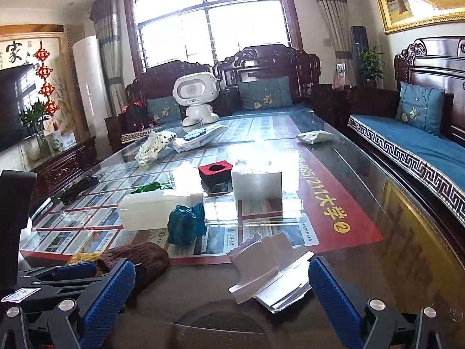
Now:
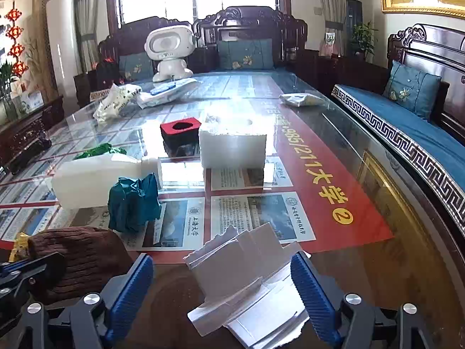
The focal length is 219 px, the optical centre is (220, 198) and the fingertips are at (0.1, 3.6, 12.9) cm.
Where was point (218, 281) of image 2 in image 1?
[249, 267]
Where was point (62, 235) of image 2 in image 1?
[131, 248]
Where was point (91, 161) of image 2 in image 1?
[147, 195]
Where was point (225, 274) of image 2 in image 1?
[253, 263]
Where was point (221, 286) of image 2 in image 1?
[251, 270]
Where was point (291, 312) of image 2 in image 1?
[297, 284]
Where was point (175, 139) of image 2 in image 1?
[212, 179]
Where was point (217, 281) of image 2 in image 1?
[249, 267]
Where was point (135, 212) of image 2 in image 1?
[189, 230]
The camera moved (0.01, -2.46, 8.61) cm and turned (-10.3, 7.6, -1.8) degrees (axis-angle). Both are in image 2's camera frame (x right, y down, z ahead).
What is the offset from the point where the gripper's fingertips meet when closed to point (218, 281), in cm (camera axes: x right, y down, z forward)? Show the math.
Match in image 1: (249, 267)
Lens distortion: small
With the camera's turn undone = (249, 267) rotated by (10.3, -7.6, 1.8) degrees = (218, 226)
Shift in y = 226 - 281 = -55 px
Pixels from centre = 226 - 198 = 28 px
Depth = (focal length * move down - pixels from centre * move ahead) / shift = (219 * (-2.46) - 28 * 8.61) / (-55) = (-538.74 - 241.08) / (-55) = -779.82 / (-55) = 14.2 cm
Right of the camera ≈ -0.1 cm
Down from the camera ≈ 5.7 cm
From the fingertips = (right, down, depth) - fingertips = (-0.1, 5.7, 14.2) - (0.1, 3.6, 12.9) = (-0.2, 2.1, 1.3) cm
Between the fingers? no
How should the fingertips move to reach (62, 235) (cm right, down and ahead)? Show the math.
Match in image 1: (131, 248)
Lens distortion: too large to triangulate
Depth by eye ≈ 14.5 cm
Right of the camera ≈ -13.0 cm
Down from the camera ≈ 3.0 cm
From the fingertips = (right, down, depth) - fingertips = (-13.0, 3.0, 14.5) - (0.1, 3.6, 12.9) = (-13.1, -0.6, 1.6) cm
Between the fingers? no
